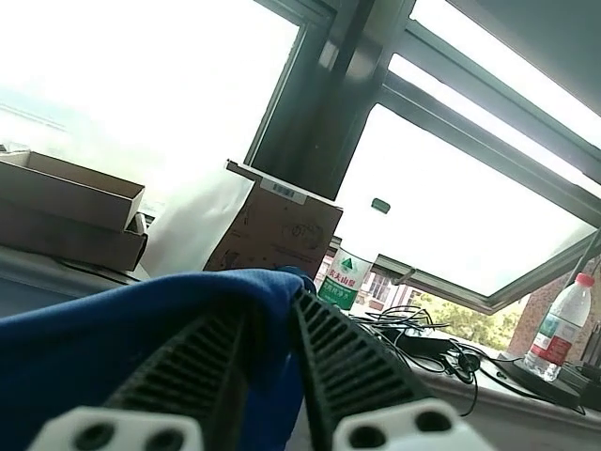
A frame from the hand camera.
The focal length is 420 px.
- What's the depth of the surface at x=560, y=390 in this frame?
- roughly 801 millimeters
- depth from camera for the surface at x=575, y=256
- roughly 1066 millimeters
- the depth at the surface at x=375, y=23?
- roughly 617 millimeters
- Tell me which of the surface at x=465, y=199 and the surface at x=220, y=15 sits nearer to the lens.
- the surface at x=220, y=15
- Say the depth of the surface at x=331, y=111.
- roughly 635 millimeters
- Find the depth of the surface at x=524, y=111.
- roughly 787 millimeters
